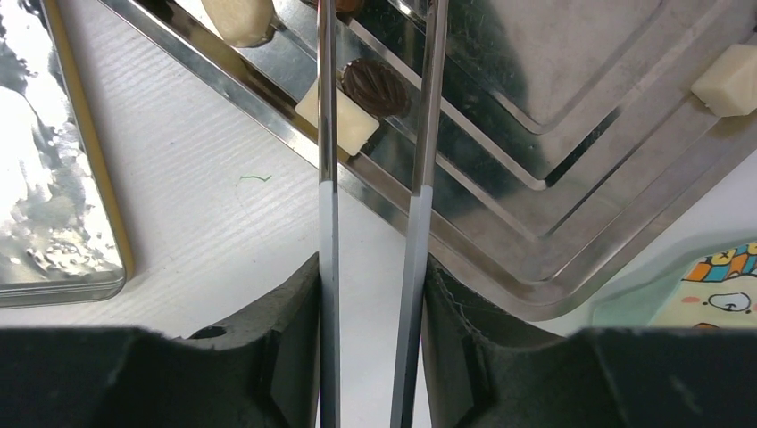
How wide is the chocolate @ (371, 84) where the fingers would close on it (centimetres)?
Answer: 2.3 cm
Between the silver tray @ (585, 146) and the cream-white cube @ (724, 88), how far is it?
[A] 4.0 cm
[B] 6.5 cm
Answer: B
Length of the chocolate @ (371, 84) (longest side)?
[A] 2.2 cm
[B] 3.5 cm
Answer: B
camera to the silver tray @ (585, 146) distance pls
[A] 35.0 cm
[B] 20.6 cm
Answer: B
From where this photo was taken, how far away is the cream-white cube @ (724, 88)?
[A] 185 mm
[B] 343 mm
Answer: A
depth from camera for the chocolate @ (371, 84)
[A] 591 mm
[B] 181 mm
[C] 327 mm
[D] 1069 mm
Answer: B
